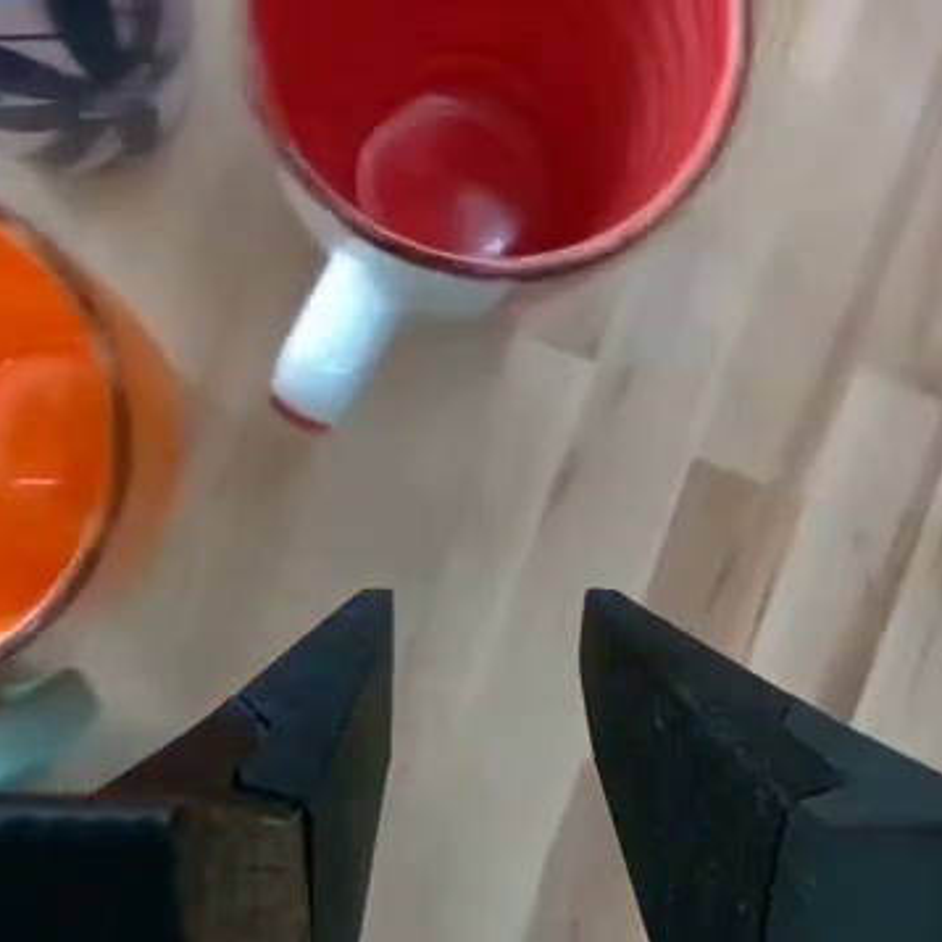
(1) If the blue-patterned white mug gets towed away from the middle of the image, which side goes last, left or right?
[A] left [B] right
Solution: B
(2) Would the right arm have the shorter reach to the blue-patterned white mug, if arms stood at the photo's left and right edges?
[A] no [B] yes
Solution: A
